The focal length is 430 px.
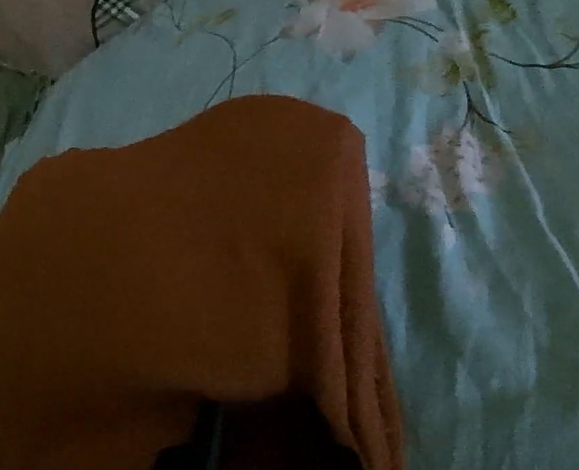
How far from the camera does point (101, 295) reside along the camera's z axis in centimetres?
14.8

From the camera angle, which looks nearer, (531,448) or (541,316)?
(531,448)

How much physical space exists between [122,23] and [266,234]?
0.47 m

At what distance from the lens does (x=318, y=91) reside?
0.23m

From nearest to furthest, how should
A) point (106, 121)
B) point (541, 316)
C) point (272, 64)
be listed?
1. point (541, 316)
2. point (272, 64)
3. point (106, 121)

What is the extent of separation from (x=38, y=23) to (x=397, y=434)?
0.62 metres

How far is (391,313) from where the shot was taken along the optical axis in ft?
0.48

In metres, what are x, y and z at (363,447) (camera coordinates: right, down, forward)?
(0.021, 0.057, 0.104)

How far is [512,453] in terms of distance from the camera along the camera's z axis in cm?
9.4

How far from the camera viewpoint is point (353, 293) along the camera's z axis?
0.13 meters

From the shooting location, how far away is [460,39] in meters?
0.21

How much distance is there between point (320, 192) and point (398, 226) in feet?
0.14

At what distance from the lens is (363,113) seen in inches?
8.35

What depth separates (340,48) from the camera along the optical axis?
0.24 m

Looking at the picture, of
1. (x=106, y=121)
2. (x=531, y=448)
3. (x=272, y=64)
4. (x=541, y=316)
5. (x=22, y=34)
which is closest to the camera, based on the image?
(x=531, y=448)

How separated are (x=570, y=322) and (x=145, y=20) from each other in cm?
48.5

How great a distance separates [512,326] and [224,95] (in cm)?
22.7

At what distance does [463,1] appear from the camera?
21.7 cm

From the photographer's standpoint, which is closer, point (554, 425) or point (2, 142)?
point (554, 425)

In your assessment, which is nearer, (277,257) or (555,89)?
(277,257)

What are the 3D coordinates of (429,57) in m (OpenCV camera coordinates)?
(0.077, -0.100, 0.212)

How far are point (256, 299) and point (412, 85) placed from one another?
14.8 centimetres

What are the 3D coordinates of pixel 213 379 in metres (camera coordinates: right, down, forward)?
(-0.022, 0.042, 0.117)
